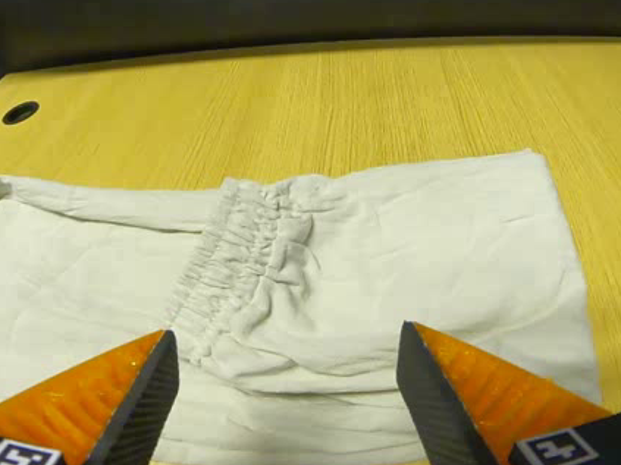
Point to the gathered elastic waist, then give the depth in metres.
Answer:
(254, 250), 0.286 metres

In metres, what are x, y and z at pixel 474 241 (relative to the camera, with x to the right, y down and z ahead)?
(0.106, 0.010, 0.292)

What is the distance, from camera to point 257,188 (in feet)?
1.100

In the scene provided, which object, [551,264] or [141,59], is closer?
[551,264]

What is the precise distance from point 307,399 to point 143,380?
0.142 meters

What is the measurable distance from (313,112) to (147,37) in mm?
280

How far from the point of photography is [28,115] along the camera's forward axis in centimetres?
55.6

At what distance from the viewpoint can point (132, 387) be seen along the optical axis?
0.386 feet

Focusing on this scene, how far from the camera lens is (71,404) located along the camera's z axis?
0.106 m

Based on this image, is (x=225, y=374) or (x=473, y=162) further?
(x=473, y=162)

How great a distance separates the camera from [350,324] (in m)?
0.266

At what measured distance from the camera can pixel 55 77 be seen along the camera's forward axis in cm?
62.6

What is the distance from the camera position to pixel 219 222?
0.961 ft

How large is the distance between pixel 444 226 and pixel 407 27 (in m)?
0.370

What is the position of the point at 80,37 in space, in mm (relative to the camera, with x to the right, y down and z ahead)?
(-327, -301, 552)

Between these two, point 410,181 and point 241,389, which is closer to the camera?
point 241,389

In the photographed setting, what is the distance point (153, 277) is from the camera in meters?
0.334

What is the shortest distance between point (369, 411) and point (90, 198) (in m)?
0.302
